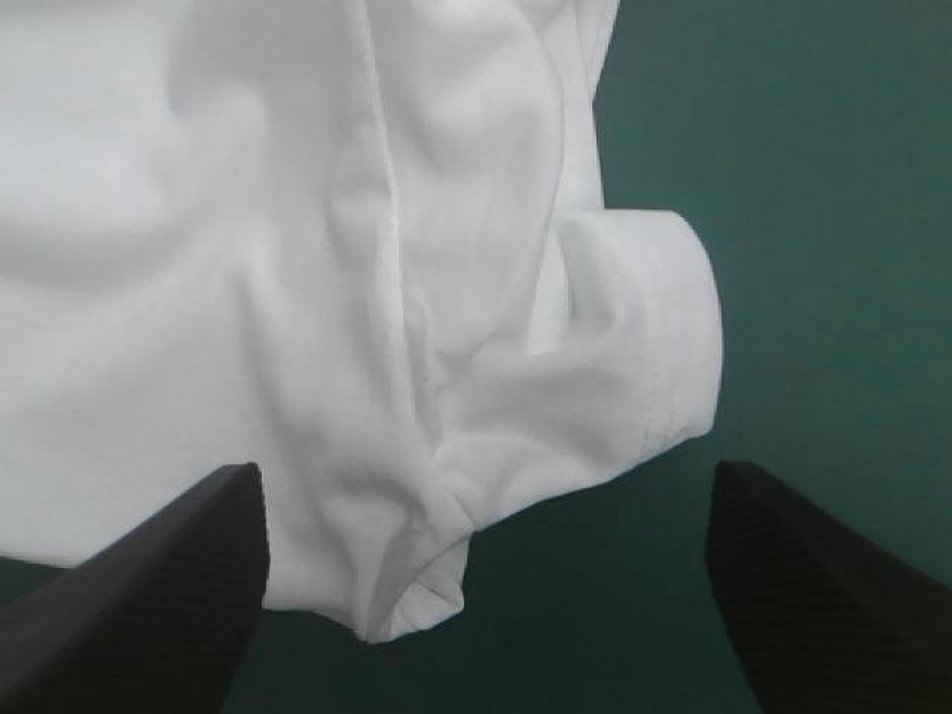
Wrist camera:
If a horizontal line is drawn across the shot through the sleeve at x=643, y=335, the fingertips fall below it.
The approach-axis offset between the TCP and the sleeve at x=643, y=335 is 1.6 inches.
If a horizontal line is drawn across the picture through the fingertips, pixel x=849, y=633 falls below it.
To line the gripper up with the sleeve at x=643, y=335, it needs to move 1.3 inches to the right.
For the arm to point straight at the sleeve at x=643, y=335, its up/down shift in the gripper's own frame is 0.6 inches up.
